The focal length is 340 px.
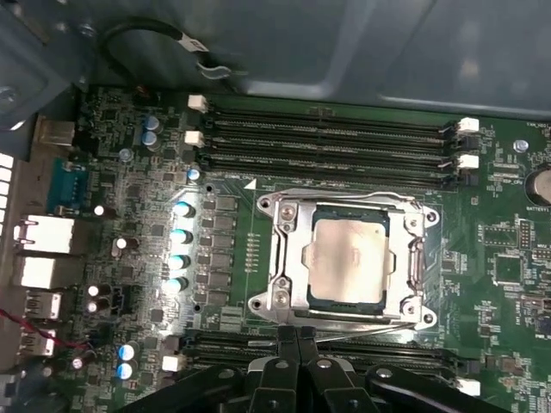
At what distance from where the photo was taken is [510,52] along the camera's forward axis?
144 millimetres

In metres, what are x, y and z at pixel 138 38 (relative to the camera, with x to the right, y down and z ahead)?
(-0.061, -0.078, 0.154)

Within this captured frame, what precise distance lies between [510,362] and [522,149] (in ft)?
0.393

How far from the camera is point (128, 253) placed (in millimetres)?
188

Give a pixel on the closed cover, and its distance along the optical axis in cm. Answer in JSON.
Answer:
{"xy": [294, 249], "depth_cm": 18.3}

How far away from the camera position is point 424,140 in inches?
7.67

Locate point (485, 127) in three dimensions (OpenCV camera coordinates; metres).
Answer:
(0.125, -0.049, 0.200)

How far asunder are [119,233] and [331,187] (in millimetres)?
121

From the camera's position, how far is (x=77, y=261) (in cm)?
17.8

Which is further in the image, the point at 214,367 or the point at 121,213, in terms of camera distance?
the point at 121,213

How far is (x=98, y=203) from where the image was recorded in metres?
0.191

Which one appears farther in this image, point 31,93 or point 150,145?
point 150,145

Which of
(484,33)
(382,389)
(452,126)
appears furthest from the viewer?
(452,126)

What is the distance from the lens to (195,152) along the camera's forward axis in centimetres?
17.6

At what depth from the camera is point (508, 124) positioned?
7.87 inches

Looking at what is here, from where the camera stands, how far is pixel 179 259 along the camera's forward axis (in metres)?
0.180

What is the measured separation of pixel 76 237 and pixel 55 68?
0.077 metres

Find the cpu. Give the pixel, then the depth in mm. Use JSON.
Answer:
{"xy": [349, 260], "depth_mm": 181}

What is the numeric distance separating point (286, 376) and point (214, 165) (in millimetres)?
121
